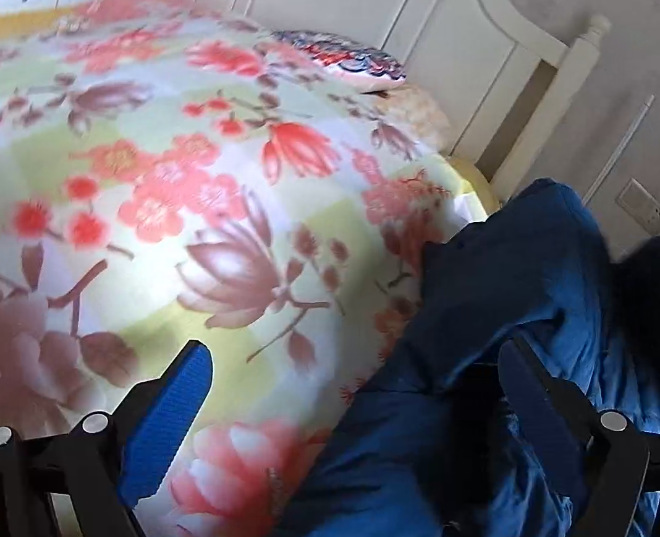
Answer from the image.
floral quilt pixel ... (107,203)
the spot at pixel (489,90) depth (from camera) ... 0.834 metres
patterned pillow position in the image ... (348,57)
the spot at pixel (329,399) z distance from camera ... 0.165 metres
